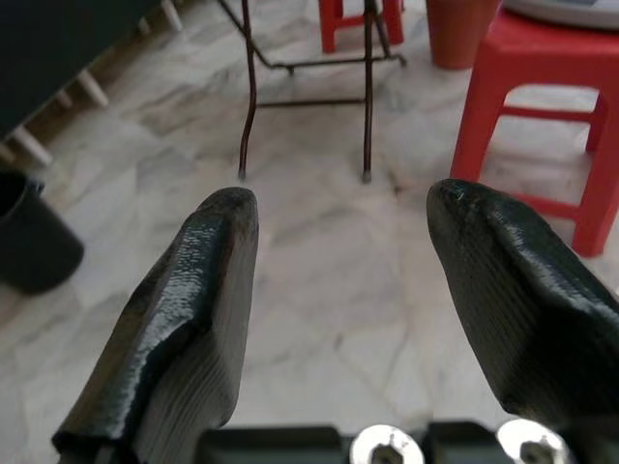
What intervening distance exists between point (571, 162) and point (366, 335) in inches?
26.12

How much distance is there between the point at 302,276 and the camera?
0.941 meters

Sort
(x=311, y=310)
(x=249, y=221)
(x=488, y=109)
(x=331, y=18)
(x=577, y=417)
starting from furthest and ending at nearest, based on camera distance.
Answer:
(x=331, y=18), (x=311, y=310), (x=488, y=109), (x=249, y=221), (x=577, y=417)

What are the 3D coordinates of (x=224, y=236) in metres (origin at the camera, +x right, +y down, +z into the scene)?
(-0.014, 0.001, 0.068)

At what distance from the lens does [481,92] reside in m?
0.696

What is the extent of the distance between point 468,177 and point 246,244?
818 mm

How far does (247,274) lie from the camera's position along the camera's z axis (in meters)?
0.083

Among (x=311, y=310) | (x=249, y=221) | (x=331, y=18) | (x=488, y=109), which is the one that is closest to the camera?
(x=249, y=221)

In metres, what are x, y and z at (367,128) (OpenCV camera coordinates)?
(0.162, -0.277, 1.072)

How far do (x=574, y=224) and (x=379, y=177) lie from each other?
474 mm

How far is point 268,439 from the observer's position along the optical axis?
51mm

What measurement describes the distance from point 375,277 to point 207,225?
2.788 feet

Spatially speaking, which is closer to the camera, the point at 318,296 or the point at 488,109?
the point at 488,109

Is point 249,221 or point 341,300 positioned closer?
point 249,221

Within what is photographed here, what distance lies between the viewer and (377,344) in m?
0.806

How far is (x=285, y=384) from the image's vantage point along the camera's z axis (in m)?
0.801

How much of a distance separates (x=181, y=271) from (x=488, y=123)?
784 millimetres

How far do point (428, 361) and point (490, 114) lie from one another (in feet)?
1.581

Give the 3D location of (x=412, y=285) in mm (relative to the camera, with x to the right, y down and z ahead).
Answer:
(231, 125, 863)

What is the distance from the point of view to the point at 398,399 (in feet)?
2.415

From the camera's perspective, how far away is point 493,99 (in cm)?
68.8

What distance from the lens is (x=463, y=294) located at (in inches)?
3.14

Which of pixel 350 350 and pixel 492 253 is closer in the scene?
pixel 492 253
